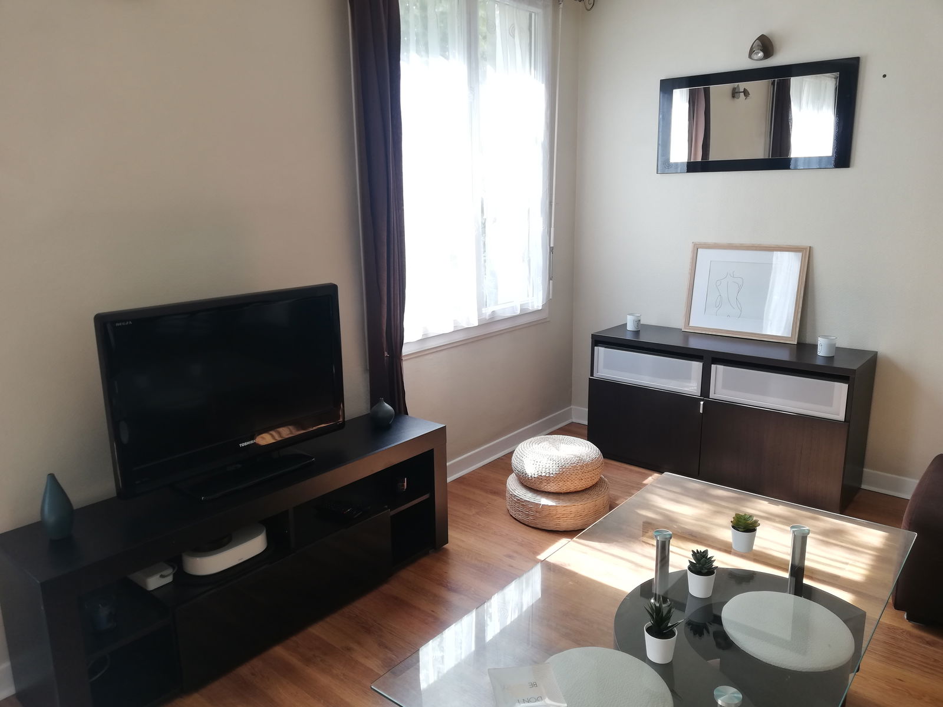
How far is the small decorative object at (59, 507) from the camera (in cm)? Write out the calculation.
Endpoints: (53, 473), (53, 540)
Real size ≈ 17.5 cm
Apparent size = 540 − 473 = 67 px
Focal length ≈ 710 px
Distance from the camera = focal length × real size / apparent size = 710 × 17.5 / 67 = 185.4 cm
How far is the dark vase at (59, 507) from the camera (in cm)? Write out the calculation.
Endpoints: (53, 473), (53, 540)
Real size ≈ 17.4 cm
Apparent size = 540 − 473 = 67 px
Distance from the camera = focal length × real size / apparent size = 710 × 17.4 / 67 = 184.4 cm
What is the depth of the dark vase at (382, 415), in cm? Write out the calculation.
Endpoints: (371, 406), (391, 425)
Real size ≈ 10.1 cm
Apparent size = √((391 − 371)² + (425 − 406)²) = 28 px
Distance from the camera = focal length × real size / apparent size = 710 × 10.1 / 28 = 256.1 cm
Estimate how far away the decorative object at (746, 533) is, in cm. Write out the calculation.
Endpoints: (745, 513), (745, 553)
Real size ≈ 10.4 cm
Apparent size = 553 − 513 = 40 px
Distance from the camera = focal length × real size / apparent size = 710 × 10.4 / 40 = 184.6 cm
